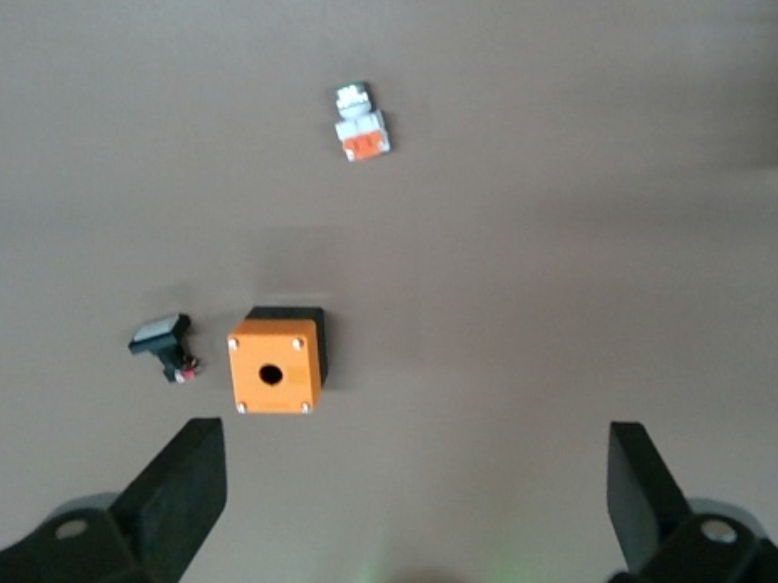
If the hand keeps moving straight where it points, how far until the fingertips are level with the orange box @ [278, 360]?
About 40.3 cm
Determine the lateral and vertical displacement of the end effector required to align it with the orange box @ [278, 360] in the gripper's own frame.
Left 14.9 cm and down 10.4 cm
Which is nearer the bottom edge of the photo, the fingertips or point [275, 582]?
Point [275, 582]
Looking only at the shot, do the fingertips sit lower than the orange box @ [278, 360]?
Yes
